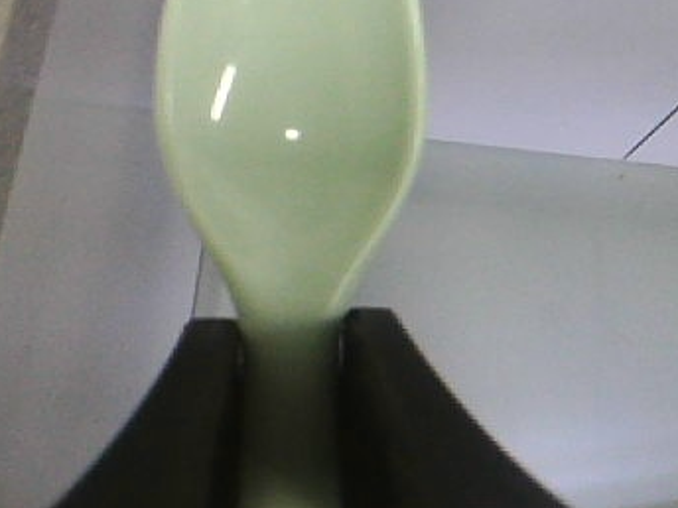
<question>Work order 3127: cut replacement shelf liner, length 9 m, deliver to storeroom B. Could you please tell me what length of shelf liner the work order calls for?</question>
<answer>9 m</answer>
<question>In this picture, how far from the camera is point 150,483?</question>
<answer>3.3 inches</answer>
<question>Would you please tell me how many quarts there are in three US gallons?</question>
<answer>12 quarts</answer>
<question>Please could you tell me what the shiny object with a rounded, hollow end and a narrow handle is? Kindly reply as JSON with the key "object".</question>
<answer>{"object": "spoon"}</answer>
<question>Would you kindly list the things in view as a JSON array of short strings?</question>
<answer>["spoon", "gripper fingers", "pale flat surfaces"]</answer>
<question>Give me the depth of point 338,225.</question>
<answer>4.8 inches</answer>
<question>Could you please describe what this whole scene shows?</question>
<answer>A glossy, pale green spoon is held upright in the view between two dark gripper fingers at the bottom. Behind it are plain, pale greyish surfaces with a few thin dark lines, and a strip of brownish grey shows at the upper left. The picture is slightly blurry, and bright reflections shine on the spoon.</answer>
<question>How much distance separates the camera from the mint-green spoon at 294,81?</question>
<answer>5.1 inches</answer>
<question>Range to point 300,176?</question>
<answer>4.9 inches</answer>
